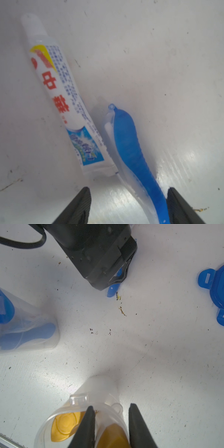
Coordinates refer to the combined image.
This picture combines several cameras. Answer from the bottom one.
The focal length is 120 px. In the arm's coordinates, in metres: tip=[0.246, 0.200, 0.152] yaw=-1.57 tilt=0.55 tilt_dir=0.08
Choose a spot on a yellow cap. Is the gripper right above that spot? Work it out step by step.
Yellow cap: at (110, 435)
Spot straight below the gripper: (106, 412)
Offset right in the image ≈ 0.004 m
Offset up in the image ≈ -0.004 m
Image right, in the arm's axes = (cos(yaw), sin(yaw)) = (cos(-1.57), sin(-1.57)) = (0.001, -1.000)
Image up, in the arm's axes = (-sin(yaw), cos(yaw)) = (1.000, 0.001)
Move = offset right × image right + offset up × image up = 0.004 × (0.001, -1.000) + (-0.004) × (1.000, 0.001) = (-0.004, -0.004) m
New position = tip + move = (0.246, 0.200) + (-0.004, -0.004) = (0.242, 0.196) m
Length of the move = √((-0.004)² + (-0.004)²) = 0.006 m
Lined up (within 0.02 m)? 0.006 < 0.02, so yes
